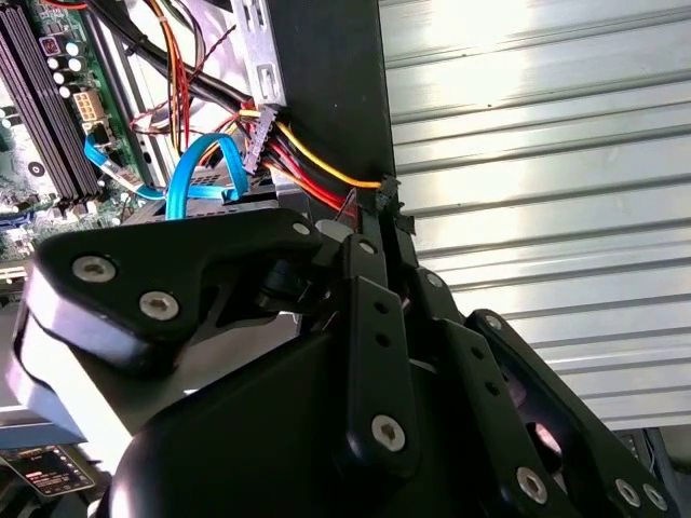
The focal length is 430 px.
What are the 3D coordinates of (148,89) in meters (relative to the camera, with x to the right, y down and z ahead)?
(-0.143, -0.123, 0.311)

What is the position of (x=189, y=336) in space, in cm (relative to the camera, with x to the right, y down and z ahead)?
(-2.5, 1.3, 7.0)

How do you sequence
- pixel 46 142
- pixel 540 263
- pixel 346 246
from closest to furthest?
1. pixel 346 246
2. pixel 46 142
3. pixel 540 263

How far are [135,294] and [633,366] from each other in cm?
50.4

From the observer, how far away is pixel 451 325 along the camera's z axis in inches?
4.07

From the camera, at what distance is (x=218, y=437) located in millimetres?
60

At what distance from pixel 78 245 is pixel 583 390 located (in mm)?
504

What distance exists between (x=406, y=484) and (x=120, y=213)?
350 millimetres

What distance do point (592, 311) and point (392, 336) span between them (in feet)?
1.278

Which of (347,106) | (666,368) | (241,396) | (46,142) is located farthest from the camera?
(666,368)

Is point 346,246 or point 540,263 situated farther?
point 540,263

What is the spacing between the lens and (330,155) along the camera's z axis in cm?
15.8

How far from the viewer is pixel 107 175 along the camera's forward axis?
1.079 ft

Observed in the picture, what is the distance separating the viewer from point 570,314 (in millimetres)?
405

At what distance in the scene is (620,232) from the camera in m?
0.362

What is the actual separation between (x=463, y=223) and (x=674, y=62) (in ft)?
0.596

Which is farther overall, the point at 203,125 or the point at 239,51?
the point at 203,125

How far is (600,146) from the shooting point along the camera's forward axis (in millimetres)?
328

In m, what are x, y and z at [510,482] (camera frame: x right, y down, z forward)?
(0.026, 0.036, 0.067)

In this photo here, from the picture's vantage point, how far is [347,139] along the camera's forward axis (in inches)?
6.10

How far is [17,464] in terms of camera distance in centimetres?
51.9

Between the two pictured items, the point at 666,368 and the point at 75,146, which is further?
the point at 666,368

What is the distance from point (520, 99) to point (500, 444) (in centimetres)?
30.0
